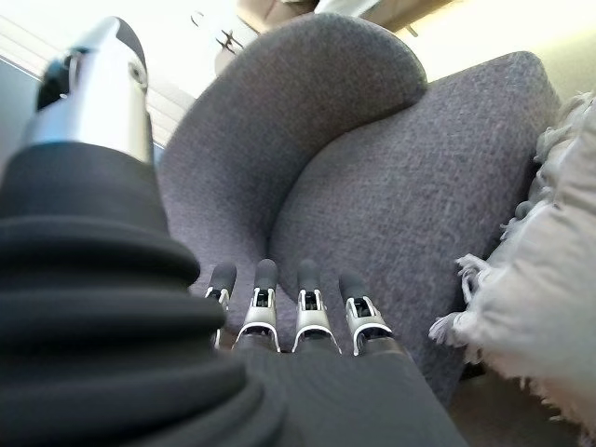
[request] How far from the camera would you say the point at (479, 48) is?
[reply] 1080 mm
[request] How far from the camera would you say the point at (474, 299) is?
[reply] 368 mm
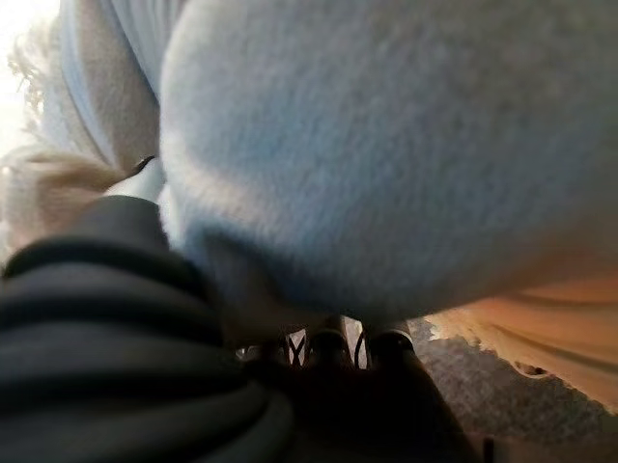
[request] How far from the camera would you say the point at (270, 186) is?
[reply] 60 mm
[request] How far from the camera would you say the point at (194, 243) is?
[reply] 64 mm
